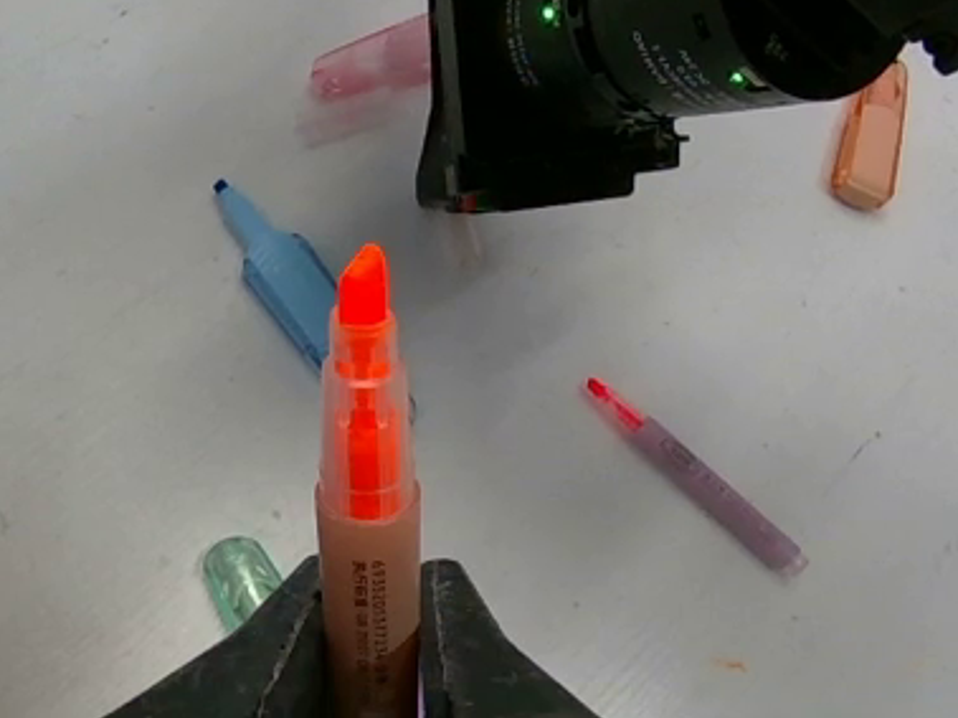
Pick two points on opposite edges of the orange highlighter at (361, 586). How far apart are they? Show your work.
Physical span ≈ 1.1 cm
Opposite edges: (323, 586), (419, 586)
Apparent span = 419 - 323 = 96 px
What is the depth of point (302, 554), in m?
0.340
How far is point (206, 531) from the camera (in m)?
0.336
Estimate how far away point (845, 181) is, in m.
0.430
